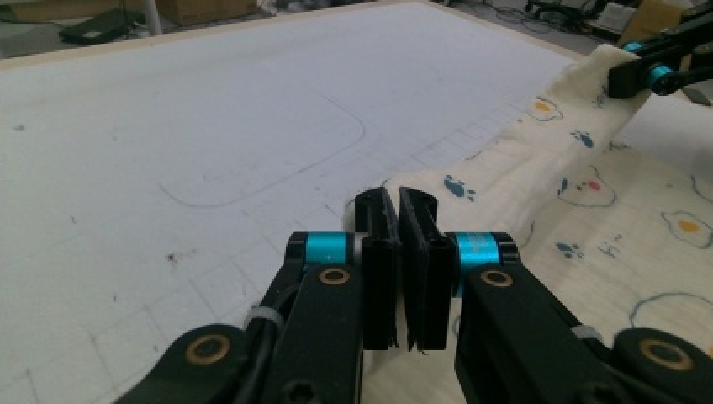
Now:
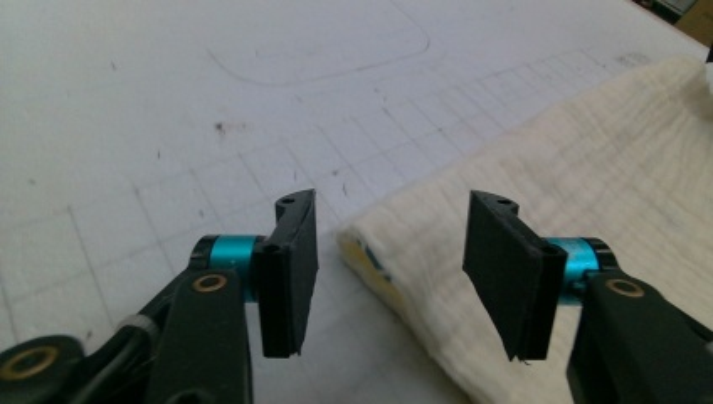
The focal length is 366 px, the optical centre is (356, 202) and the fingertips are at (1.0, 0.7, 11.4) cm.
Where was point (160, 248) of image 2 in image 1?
[115, 392]
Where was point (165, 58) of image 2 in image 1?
[121, 201]
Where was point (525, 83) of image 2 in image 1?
[459, 148]
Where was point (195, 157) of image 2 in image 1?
[149, 292]
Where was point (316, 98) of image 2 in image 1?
[261, 208]
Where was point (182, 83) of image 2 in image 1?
[136, 222]
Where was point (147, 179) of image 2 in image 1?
[103, 324]
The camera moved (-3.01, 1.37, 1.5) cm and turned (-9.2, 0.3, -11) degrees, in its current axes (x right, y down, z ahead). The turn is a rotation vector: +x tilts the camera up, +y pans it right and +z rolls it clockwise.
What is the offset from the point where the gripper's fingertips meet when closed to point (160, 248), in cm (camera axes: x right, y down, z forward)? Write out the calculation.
Same point in image 1: (115, 392)
Lens distortion: small
Without the rotation = (115, 392) rotated by (9.2, -0.3, 11) degrees = (101, 278)
Disparity in x = 101 - 160 = -59 px
Pixels from centre = 101 - 356 = -255 px
Depth = (focal length * move right - pixels from centre * move ahead) / disparity = (366 * (-3.01) - (-255) * 1.5) / (-59) = (-1101.66 - (-382.5)) / (-59) = -719.16 / (-59) = 12.2 cm
Right of the camera = (x - centre x) * depth / focal length = (160 - 356) * 12.2 / 366 = -6.5 cm
Down from the camera = (y - centre y) * depth / focal length = (248 - 202) * 12.2 / 366 = 1.5 cm
Offset = (right, down, depth) - fingertips = (-6.5, 1.5, 12.2) - (1.0, 0.7, 11.4) = (-7.5, 0.8, 0.8) cm
Would the fingertips close on that exact spot? no
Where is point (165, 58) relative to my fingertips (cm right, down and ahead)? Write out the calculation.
Same point in image 1: (121, 201)
Lens distortion: small
Without the rotation = (121, 201) rotated by (9.2, -0.3, 11) degrees = (123, 95)
Disparity in x = 123 - 165 = -42 px
Pixels from centre = 123 - 356 = -233 px
Depth = (focal length * move right - pixels from centre * move ahead) / disparity = (366 * (-3.01) - (-233) * 1.5) / (-42) = (-1101.66 - (-349.5)) / (-42) = -752.16 / (-42) = 17.9 cm
Right of the camera = (x - centre x) * depth / focal length = (165 - 356) * 17.9 / 366 = -9.3 cm
Down from the camera = (y - centre y) * depth / focal length = (58 - 202) * 17.9 / 366 = -7.0 cm
Offset = (right, down, depth) - fingertips = (-9.3, -7.0, 17.9) - (1.0, 0.7, 11.4) = (-10.3, -7.7, 6.5) cm
Would the fingertips close on that exact spot? no
